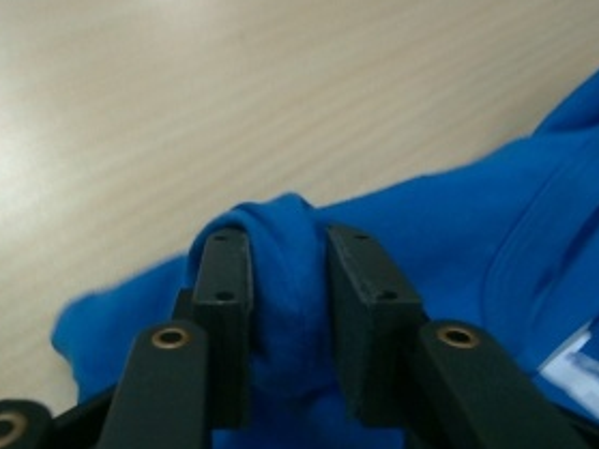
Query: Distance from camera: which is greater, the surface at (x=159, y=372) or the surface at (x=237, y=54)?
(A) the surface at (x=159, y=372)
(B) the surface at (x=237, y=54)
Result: B
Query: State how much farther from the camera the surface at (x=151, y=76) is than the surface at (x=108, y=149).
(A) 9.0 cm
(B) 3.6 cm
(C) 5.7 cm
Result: B
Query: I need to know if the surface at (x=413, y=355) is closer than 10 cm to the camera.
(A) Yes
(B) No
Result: A
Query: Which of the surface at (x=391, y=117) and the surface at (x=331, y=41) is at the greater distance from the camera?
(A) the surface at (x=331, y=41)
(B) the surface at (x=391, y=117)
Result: A
